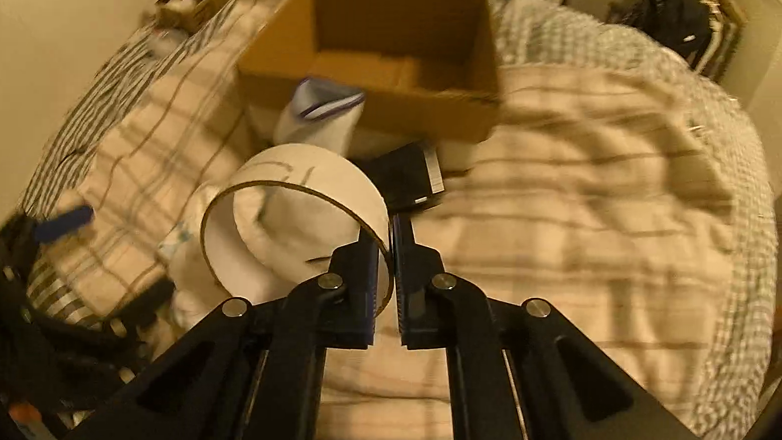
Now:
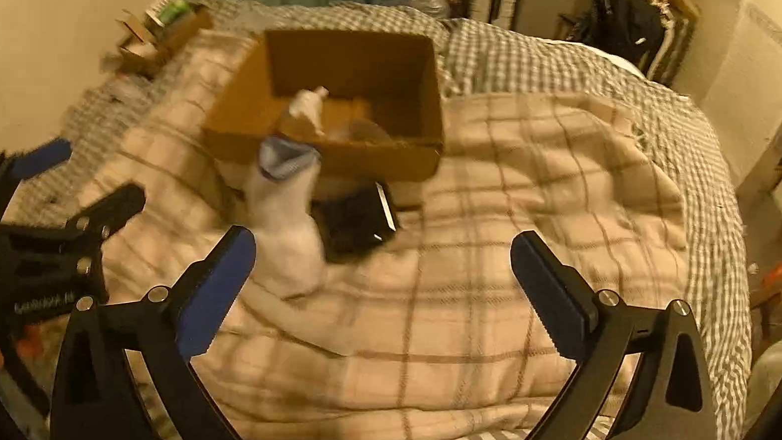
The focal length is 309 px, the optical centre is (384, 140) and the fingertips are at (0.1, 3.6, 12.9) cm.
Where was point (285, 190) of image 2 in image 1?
[321, 136]
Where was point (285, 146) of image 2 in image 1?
[324, 89]
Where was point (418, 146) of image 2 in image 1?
[472, 100]
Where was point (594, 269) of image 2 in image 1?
[644, 260]
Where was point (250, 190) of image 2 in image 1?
[281, 133]
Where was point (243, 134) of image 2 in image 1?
[280, 75]
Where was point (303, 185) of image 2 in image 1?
[341, 131]
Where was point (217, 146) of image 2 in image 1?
[250, 90]
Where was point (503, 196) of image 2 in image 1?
[554, 171]
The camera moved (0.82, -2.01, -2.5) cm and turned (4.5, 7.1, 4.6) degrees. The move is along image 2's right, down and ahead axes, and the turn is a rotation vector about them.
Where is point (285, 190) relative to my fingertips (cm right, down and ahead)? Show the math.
Match in image 1: (321, 136)
Lens distortion: too large to triangulate
Depth: about 21.3 cm
Right of the camera: about -7.1 cm
Down from the camera: about 3.6 cm
From the fingertips = (right, down, depth) - fingertips = (-7.1, 3.6, 21.3) - (0.1, 3.6, 12.9) = (-7.2, 0.0, 8.4) cm
Would closing now pinch that exact spot? no
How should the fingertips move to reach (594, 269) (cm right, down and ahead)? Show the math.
Match in image 1: (644, 260)
Lens distortion: too large to triangulate
Depth: about 19.5 cm
Right of the camera: about 17.5 cm
Down from the camera: about 10.7 cm
From the fingertips = (right, down, depth) - fingertips = (17.5, 10.7, 19.5) - (0.1, 3.6, 12.9) = (17.4, 7.1, 6.6) cm
Would closing now pinch that exact spot? no
